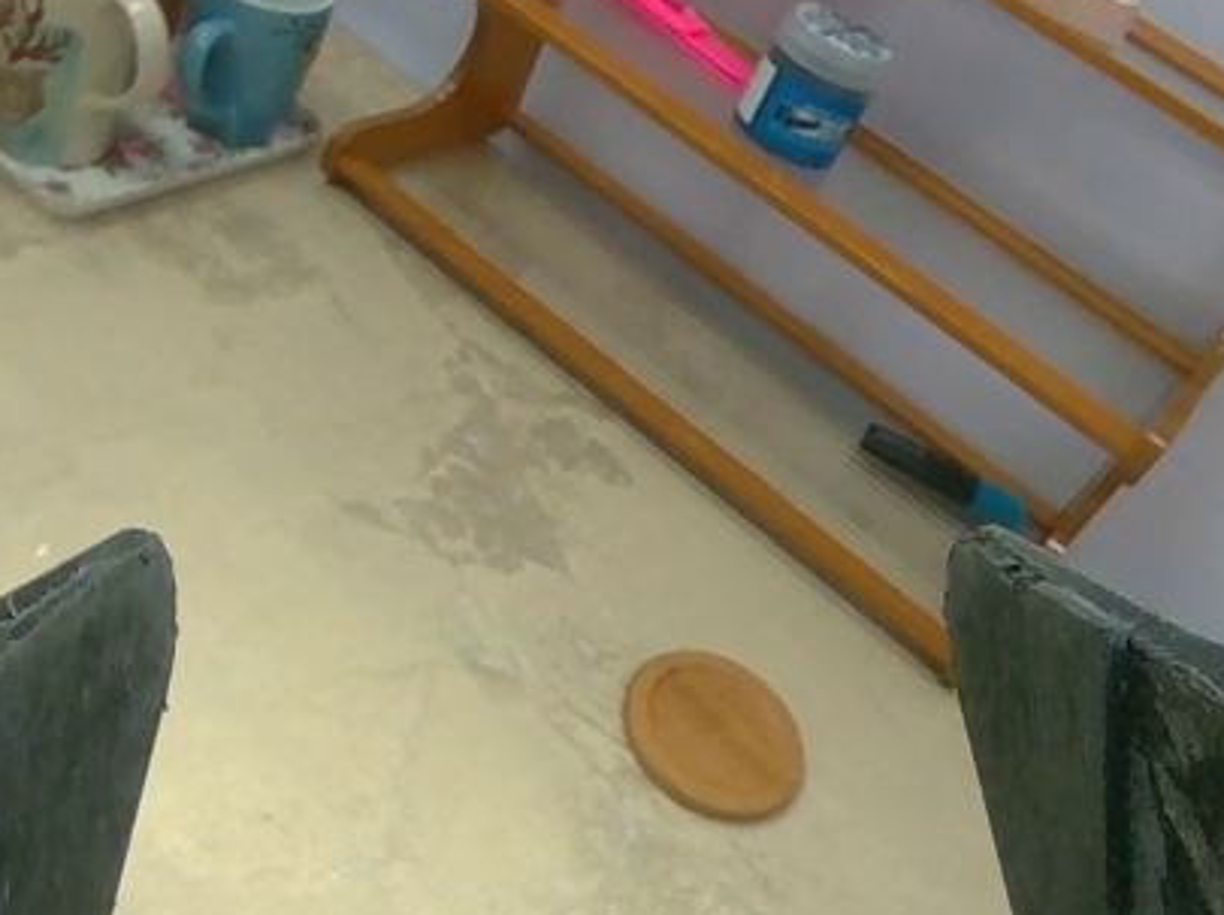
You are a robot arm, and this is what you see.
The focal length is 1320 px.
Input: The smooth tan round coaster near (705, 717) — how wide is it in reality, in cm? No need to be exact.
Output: 9
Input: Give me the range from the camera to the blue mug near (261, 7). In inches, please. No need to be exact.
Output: 29
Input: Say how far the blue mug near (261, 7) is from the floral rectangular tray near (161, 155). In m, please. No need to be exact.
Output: 0.11
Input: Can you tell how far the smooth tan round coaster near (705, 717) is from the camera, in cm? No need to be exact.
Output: 61
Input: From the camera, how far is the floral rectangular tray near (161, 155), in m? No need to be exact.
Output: 0.78
